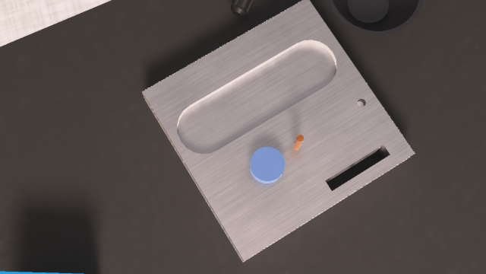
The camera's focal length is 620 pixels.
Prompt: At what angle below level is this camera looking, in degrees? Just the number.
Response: 77

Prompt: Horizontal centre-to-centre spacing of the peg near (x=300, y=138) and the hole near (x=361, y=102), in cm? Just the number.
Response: 7

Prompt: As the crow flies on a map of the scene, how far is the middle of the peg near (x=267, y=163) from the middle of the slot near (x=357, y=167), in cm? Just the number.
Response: 7

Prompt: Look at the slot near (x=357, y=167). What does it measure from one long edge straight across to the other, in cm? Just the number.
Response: 1

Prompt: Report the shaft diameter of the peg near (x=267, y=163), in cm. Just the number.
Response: 3

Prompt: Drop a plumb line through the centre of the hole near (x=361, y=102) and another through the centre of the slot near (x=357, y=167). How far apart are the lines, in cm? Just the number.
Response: 5

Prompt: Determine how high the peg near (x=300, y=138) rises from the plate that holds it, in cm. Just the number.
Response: 3

